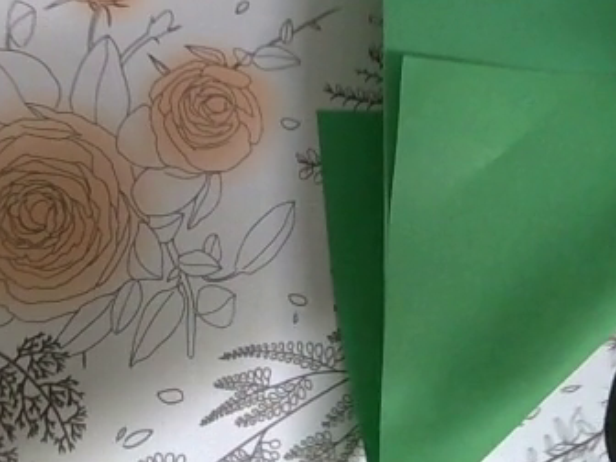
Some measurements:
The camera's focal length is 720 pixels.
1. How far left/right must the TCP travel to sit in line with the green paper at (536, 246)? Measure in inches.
right by 2.2 inches
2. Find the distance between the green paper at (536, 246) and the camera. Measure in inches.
~5.7 inches
